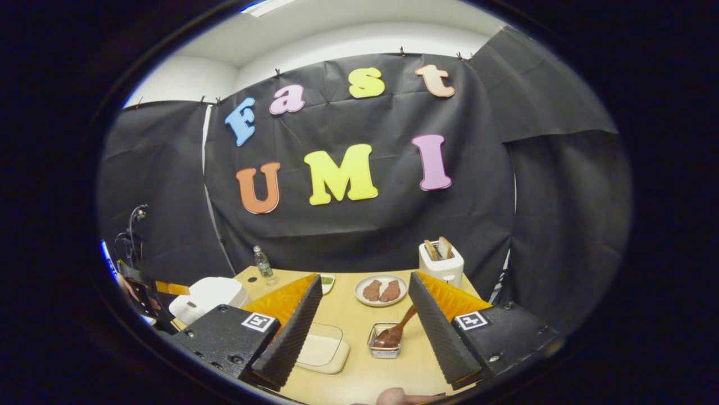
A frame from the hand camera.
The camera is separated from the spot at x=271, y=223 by 94 centimetres.
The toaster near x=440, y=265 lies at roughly 49 centimetres from the camera.
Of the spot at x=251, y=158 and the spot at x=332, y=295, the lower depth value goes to the spot at x=332, y=295.
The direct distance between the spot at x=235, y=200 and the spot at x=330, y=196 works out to 59 centimetres.
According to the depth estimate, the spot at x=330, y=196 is 91 centimetres from the camera.
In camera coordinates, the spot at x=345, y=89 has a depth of 83 centimetres.
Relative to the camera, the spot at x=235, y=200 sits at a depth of 88 centimetres.
